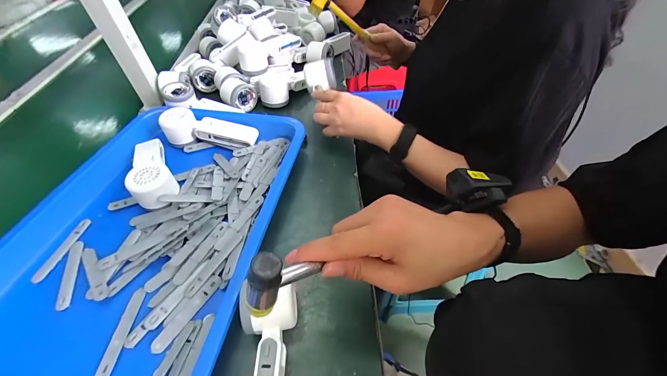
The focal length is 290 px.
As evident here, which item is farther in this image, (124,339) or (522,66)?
(522,66)

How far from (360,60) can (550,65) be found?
0.957 meters

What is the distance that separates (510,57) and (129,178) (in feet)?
1.793

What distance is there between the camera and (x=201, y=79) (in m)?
0.654

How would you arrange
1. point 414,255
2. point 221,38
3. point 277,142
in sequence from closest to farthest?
point 414,255 → point 277,142 → point 221,38

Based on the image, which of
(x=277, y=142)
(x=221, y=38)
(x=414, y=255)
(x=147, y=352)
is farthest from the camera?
(x=221, y=38)

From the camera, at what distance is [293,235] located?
1.332 feet

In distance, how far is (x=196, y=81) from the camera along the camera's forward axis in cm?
65.1

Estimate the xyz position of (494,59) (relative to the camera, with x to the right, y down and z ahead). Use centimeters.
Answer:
(21.3, -17.0, 38.5)

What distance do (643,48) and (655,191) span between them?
1.506 feet

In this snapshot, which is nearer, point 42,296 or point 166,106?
point 42,296

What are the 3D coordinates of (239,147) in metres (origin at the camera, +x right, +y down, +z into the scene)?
(-0.167, -0.073, 0.518)

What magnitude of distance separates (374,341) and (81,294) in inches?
13.87

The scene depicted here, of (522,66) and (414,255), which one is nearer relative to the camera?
(414,255)

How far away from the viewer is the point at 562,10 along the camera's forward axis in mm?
335

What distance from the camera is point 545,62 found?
0.362 metres

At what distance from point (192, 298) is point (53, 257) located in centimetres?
21.6

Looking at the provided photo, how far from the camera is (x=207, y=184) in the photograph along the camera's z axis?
1.472 feet

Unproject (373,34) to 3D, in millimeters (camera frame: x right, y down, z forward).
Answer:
(89, -337, 641)

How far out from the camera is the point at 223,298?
347 millimetres

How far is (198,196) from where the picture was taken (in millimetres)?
433

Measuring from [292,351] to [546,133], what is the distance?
1.434ft

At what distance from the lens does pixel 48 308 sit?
345 mm
